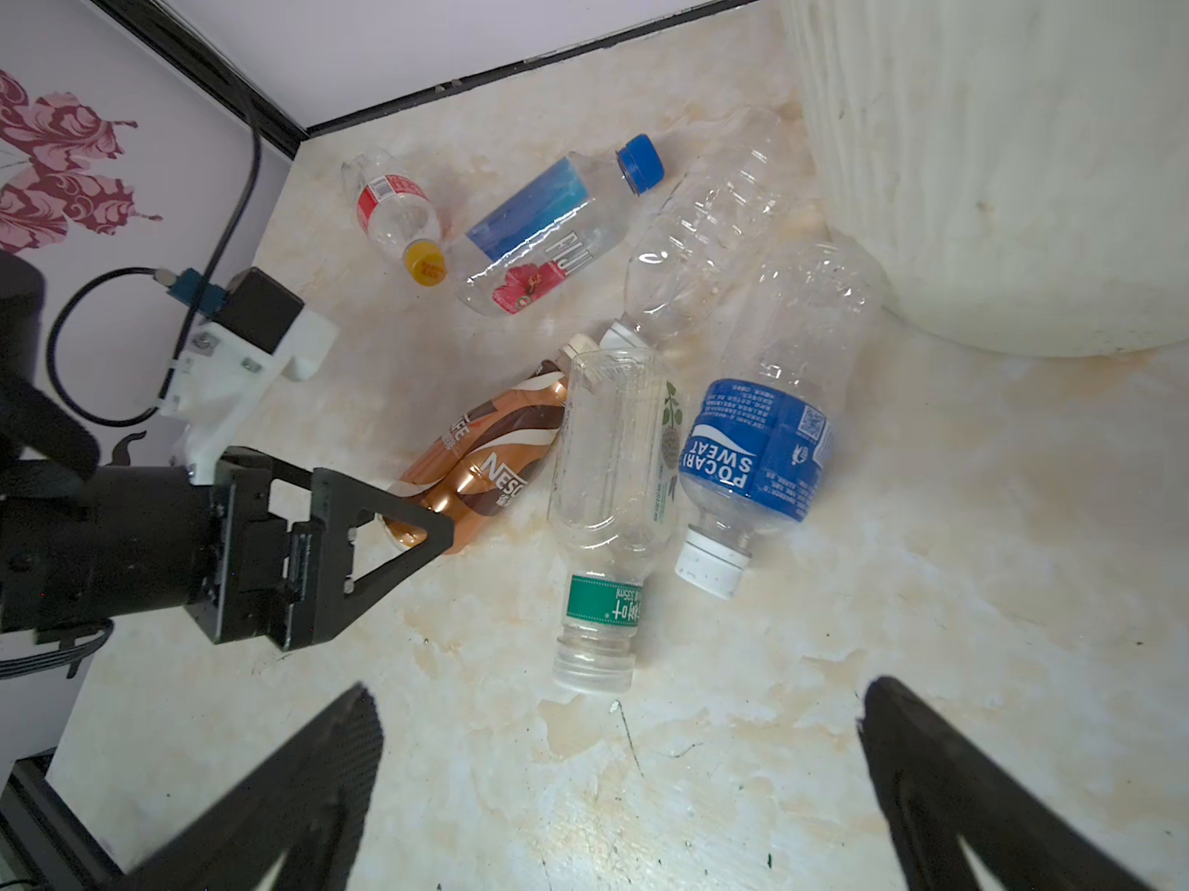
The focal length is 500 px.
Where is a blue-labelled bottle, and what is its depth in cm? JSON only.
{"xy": [761, 434], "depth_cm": 22.1}
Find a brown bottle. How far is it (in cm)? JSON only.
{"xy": [478, 465], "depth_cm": 29.9}
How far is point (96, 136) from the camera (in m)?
0.531
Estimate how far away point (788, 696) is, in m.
0.241
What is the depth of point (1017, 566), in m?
0.218
